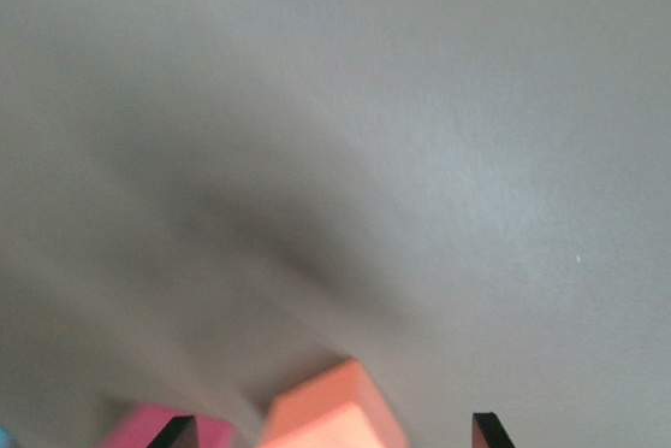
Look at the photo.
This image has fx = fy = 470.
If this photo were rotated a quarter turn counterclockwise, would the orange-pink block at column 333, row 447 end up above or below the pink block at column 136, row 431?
above
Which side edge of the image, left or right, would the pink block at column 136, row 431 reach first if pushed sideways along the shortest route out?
left
